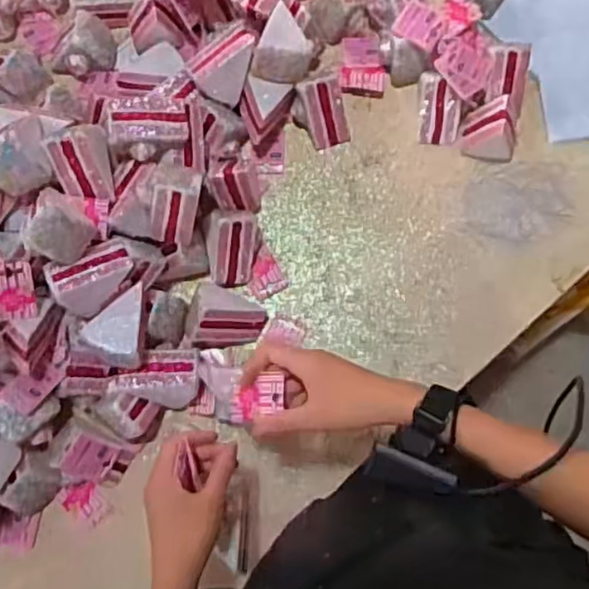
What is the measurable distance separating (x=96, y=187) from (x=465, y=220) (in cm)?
44.3

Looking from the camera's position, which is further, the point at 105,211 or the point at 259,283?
the point at 259,283

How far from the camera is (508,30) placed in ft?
2.718

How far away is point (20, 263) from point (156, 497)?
30.2 cm

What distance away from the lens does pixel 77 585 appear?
0.763 m

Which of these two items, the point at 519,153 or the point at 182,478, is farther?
the point at 519,153

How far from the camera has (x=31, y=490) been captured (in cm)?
71.5

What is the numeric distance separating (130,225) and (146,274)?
5.8 centimetres

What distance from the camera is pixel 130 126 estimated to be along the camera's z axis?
679mm

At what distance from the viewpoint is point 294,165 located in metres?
0.792

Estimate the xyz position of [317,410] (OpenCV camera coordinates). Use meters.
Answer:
(0.019, 0.096, 0.526)

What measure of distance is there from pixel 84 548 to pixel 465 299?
0.543 meters

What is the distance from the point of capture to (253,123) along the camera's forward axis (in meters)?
0.752

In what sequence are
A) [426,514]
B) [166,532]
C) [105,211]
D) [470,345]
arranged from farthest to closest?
1. [470,345]
2. [105,211]
3. [166,532]
4. [426,514]

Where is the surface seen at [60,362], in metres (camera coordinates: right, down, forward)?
(-0.265, 0.077, 0.714)

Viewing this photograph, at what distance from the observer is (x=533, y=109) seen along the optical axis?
0.792 metres

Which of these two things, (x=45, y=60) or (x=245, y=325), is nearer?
(x=245, y=325)

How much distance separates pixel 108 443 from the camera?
0.728m

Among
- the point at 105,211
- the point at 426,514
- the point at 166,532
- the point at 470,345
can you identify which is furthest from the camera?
the point at 470,345

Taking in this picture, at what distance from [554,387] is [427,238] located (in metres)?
0.803

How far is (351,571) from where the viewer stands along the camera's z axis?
46.5 centimetres

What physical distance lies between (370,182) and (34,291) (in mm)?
420

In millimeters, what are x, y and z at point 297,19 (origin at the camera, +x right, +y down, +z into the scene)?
(4, -326, 739)
